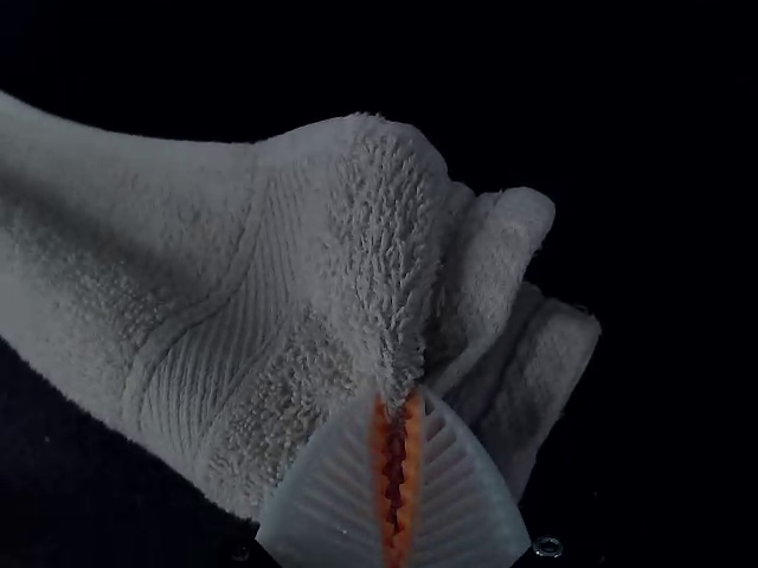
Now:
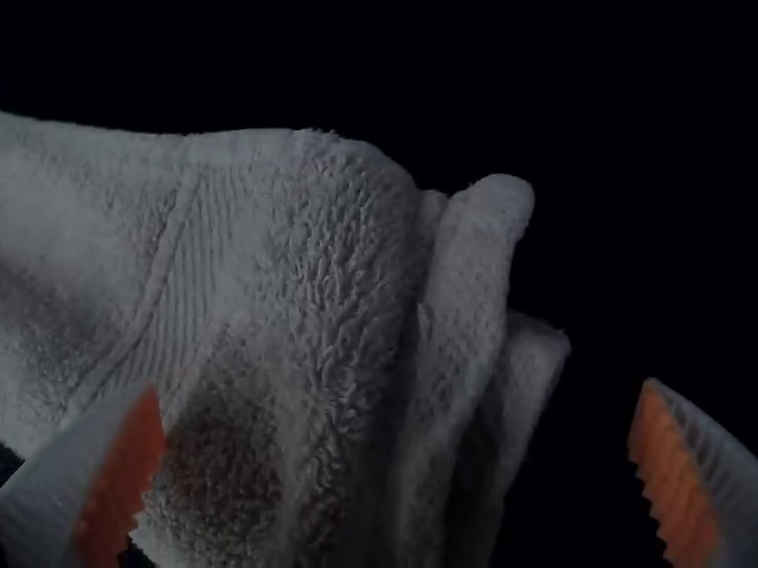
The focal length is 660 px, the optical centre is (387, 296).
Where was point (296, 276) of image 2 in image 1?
[361, 250]
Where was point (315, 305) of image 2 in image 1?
[382, 274]
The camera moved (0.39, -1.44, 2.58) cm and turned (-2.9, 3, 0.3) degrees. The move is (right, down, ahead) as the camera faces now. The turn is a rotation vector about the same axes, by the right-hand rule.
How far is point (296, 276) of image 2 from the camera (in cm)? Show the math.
In image 1: (361, 250)
Lens distortion: small
Corrected for the turn = (361, 250) rotated by (2.9, -3, -0.3) degrees = (326, 216)
Parallax in y = 216 - 276 = -60 px
Pixels from centre = 216 - 296 = -80 px
Depth = (focal length * move down - pixels from centre * move ahead) / parallax = (660 * (-1.44) - (-80) * 2.58) / (-60) = (-950.4 - (-206.4)) / (-60) = -744 / (-60) = 12.4 cm
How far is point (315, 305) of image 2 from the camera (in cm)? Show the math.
In image 1: (382, 274)
Lens distortion: small
Corrected for the turn = (382, 274) rotated by (2.9, -3, -0.3) degrees = (347, 241)
Parallax in y = 241 - 305 = -64 px
Pixels from centre = 241 - 296 = -55 px
Depth = (focal length * move down - pixels from centre * move ahead) / parallax = (660 * (-1.44) - (-55) * 2.58) / (-64) = (-950.4 - (-141.9)) / (-64) = -808.5 / (-64) = 12.6 cm
